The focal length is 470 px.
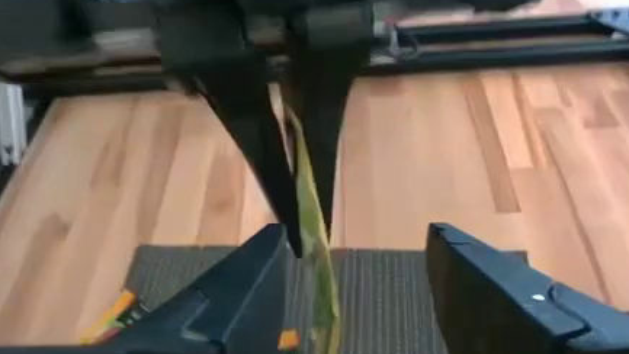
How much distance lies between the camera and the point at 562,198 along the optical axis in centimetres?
44.0

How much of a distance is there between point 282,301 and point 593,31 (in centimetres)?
61.5

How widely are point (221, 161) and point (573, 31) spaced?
45.0 cm

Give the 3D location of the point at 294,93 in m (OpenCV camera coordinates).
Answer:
(-0.007, -0.029, 0.167)

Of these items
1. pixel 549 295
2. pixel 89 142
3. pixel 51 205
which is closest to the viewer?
pixel 549 295

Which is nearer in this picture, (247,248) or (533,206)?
(247,248)

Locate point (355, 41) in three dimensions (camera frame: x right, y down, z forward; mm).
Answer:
(13, -43, 149)

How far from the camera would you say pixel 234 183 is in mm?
494

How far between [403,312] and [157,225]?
249 mm

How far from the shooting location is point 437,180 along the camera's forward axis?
0.469 m

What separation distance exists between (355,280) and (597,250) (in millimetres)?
211

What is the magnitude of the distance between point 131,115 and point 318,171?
47.5cm

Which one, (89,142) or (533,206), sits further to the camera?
(89,142)

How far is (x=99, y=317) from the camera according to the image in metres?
0.415

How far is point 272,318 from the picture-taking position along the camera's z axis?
87 mm

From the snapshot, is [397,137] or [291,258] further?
[397,137]

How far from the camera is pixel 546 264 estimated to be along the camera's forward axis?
1.316 ft

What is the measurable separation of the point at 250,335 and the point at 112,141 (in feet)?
1.758

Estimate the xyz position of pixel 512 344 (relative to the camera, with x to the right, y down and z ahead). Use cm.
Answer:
(3.0, 2.5, 7.1)

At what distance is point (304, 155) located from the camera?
15.9 cm

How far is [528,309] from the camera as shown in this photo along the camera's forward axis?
6.8cm

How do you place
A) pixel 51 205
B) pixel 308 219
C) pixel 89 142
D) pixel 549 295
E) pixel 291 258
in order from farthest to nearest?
pixel 89 142 > pixel 51 205 > pixel 291 258 > pixel 308 219 > pixel 549 295

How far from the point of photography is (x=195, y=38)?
142 millimetres
